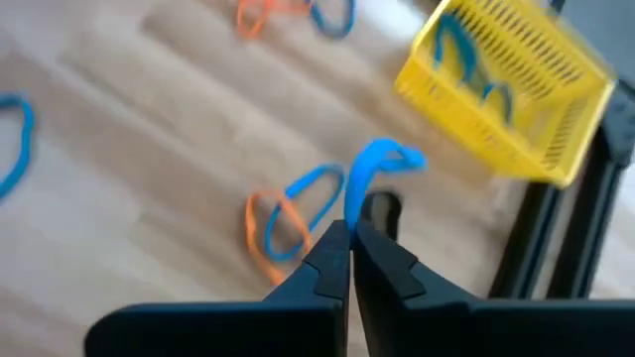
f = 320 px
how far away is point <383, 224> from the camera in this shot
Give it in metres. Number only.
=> 0.230
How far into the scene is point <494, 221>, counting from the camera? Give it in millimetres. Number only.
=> 274
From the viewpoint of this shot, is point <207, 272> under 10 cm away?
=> no
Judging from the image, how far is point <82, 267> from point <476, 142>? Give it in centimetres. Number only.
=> 28.9
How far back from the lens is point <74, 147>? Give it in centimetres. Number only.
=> 19.7
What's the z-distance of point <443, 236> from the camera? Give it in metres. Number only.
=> 0.259
